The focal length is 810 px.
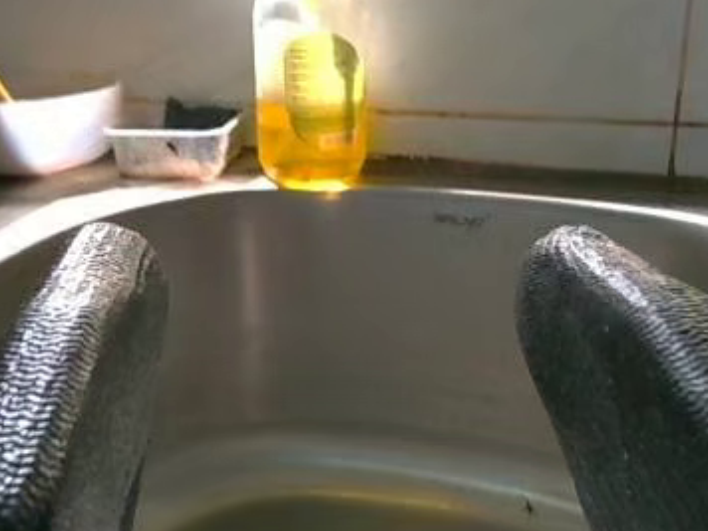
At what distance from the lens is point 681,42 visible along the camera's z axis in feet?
1.543

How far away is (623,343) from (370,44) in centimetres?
43.4

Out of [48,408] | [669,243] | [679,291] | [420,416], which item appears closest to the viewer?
[48,408]

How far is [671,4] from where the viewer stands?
465 millimetres

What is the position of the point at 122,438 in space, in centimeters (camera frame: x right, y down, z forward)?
(-2.3, 1.7, 8.0)

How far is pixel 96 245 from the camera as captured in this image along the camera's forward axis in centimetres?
9.0

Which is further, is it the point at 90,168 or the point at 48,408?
the point at 90,168

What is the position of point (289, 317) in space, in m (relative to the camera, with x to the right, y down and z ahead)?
(-0.041, 0.031, 0.510)

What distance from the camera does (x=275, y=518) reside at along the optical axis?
1.644 feet

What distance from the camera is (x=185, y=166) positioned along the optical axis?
0.498 m

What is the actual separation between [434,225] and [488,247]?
3.3 centimetres

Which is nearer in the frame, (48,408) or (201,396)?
(48,408)

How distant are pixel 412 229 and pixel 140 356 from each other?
16.03 inches

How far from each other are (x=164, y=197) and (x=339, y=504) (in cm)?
21.5

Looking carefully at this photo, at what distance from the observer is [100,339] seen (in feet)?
0.239

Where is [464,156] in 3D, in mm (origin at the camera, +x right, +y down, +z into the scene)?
(70, -71, 528)

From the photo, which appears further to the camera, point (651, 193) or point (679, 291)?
point (651, 193)

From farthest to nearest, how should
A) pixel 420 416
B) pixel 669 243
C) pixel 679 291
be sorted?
pixel 420 416 > pixel 669 243 > pixel 679 291

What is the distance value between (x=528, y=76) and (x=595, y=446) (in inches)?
17.34

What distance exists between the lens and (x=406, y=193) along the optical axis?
487 mm

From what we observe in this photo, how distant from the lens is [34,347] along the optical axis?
0.069 meters

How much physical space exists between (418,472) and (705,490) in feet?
1.524

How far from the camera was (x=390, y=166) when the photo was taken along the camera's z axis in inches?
20.74
